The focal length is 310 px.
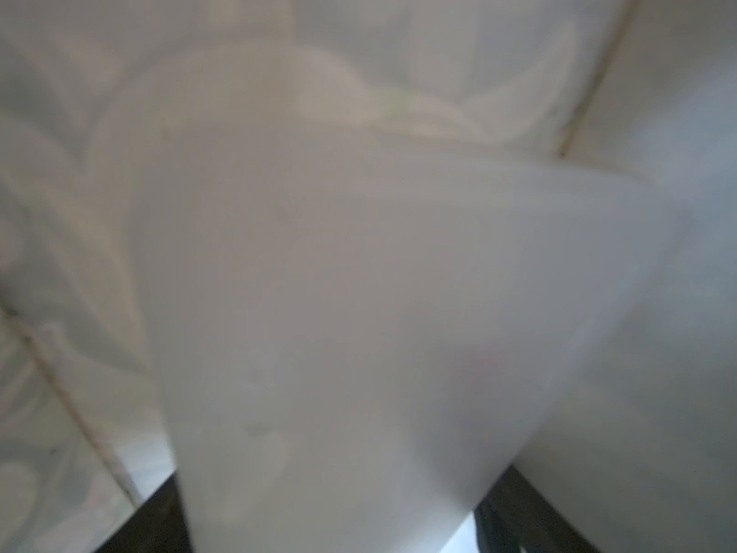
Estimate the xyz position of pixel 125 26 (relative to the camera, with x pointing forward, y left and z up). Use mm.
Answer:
(57, 49, 46)

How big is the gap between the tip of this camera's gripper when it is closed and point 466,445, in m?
0.044

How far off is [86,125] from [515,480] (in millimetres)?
123

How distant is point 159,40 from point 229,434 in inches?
4.44

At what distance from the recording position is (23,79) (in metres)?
0.057

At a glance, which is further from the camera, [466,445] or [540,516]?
[466,445]

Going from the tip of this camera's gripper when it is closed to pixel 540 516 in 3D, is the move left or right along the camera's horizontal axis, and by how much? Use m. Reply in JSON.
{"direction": "right", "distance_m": 0.042}

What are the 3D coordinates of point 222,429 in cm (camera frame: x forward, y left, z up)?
(11.2, 5.5, -5.3)

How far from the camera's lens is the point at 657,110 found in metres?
0.067

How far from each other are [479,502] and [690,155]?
86 millimetres

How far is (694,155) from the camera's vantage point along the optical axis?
0.214ft

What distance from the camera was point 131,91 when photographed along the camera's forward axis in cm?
6.2

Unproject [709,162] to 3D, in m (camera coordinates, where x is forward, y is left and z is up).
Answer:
(0.064, -0.065, 0.020)

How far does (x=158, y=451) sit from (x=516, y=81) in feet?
0.516

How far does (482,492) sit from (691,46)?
0.321 ft

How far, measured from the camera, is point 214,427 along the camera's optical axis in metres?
0.113

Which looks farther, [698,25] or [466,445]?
[466,445]

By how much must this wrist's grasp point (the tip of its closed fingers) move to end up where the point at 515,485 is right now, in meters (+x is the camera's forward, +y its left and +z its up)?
(-0.021, -0.041, 0.005)

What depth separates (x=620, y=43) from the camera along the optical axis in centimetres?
6.8

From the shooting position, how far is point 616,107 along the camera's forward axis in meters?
0.071

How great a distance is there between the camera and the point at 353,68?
2.71 inches

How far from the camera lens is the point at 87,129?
0.063 meters
